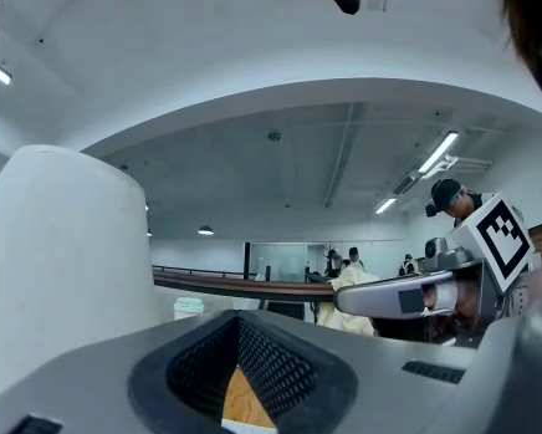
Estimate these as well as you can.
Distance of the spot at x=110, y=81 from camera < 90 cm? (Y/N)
N
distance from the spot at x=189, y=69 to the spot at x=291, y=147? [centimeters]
The 3D distance between the spot at x=189, y=69 and the spot at x=291, y=147 comes to 218.7 cm.
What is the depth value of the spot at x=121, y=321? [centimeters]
Measured from the camera, the spot at x=121, y=321 is 8.8 cm away.
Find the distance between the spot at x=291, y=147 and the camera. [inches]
Along the camera's viewing axis, the spot at x=291, y=147 is 126.8 in out.
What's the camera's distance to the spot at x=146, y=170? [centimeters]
The camera is separated from the spot at x=146, y=170 by 360.4 cm.
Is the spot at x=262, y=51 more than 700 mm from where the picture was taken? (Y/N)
Y
